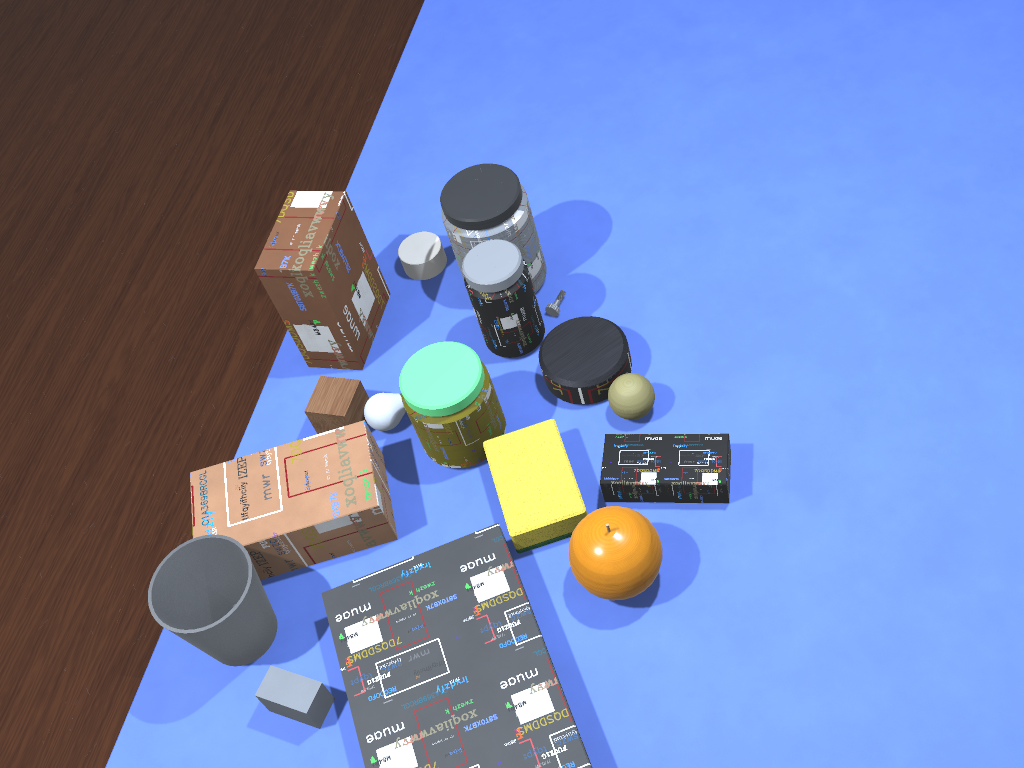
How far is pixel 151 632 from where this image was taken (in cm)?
195.9

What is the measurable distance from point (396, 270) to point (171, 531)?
0.984 m

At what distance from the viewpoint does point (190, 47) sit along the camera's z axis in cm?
295.3

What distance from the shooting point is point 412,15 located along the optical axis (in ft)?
9.323

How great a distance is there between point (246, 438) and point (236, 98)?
1787 millimetres

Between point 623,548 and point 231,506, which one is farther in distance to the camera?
point 231,506

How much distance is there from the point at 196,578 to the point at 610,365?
412 mm

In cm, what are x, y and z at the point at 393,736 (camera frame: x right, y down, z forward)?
(-9.2, 27.3, 93.6)

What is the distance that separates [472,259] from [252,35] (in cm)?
204.2

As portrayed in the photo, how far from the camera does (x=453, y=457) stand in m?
1.096

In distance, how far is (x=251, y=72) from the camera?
283.7 cm

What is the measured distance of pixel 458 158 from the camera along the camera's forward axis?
54.25 inches

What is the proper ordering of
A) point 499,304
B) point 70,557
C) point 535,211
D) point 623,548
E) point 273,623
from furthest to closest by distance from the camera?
point 70,557
point 535,211
point 499,304
point 273,623
point 623,548

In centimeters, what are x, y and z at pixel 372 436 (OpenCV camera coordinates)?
(-12.9, 4.8, 111.4)

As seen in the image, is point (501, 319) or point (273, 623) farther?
point (501, 319)

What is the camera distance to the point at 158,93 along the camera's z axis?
286.4cm

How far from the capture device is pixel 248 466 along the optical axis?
1.092m
